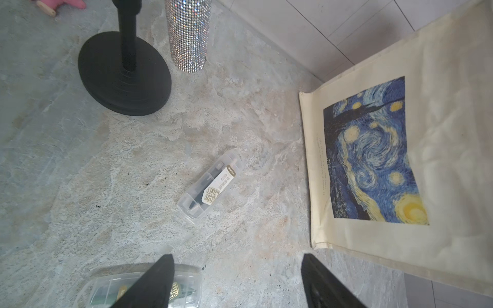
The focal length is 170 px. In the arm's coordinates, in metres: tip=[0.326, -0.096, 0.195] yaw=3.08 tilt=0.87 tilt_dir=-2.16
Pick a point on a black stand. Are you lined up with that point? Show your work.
Black stand: at (124, 74)
Spot straight below the gripper: (174, 228)
Gap right in the image ≈ -0.085 m
Gap up in the image ≈ 0.192 m
Image right, in the arm's axes = (cos(yaw), sin(yaw)) = (cos(3.08), sin(3.08)) = (-0.998, 0.062)
Image up, in the arm's axes = (-sin(yaw), cos(yaw)) = (-0.062, -0.998)
Move = gap right × image right + gap up × image up = -0.085 × (-0.998, 0.062) + 0.192 × (-0.062, -0.998) = (0.073, -0.197) m
Goal = tip + move = (0.326, -0.096) + (0.073, -0.197) = (0.399, -0.293) m
Distance to move = √(0.073² + (-0.197)²) = 0.210 m
Lined up (within 0.02 m)? 0.210 ≥ 0.02, so no
